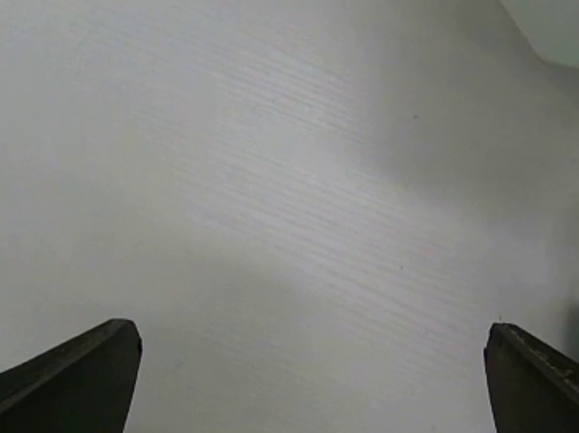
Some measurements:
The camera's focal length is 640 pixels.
Question: Work out how far the spot at pixel <358, 375> is from the spot at pixel <112, 314>. In cm, please.
Answer: Estimated: 13.6 cm.

Question: If I'm looking through this camera, how far away is the spot at pixel <49, 398>, in cm?
Answer: Approximately 10.7 cm.

Question: Tell me the distance from the viewpoint to the spot at pixel <76, 243>. In cm, please.
Answer: 33.8 cm.

Question: What's the depth of the spot at pixel <358, 375> in this frame, in cm?
Answer: 34.4 cm from the camera.

Question: From this vantage point, how far off is the spot at pixel <81, 291>, in cm?
Answer: 33.7 cm or so.

Question: Estimate the camera's range to the spot at pixel <112, 314>. In cm, please.
Answer: 33.7 cm.

Question: I'd like the distance from the camera to the spot at pixel <52, 123>. In cm, please.
Answer: Looks like 34.2 cm.

Question: how far is it the spot at pixel <49, 398> to the spot at pixel <573, 144>
In cm, please.
Answer: They're about 33.6 cm apart.

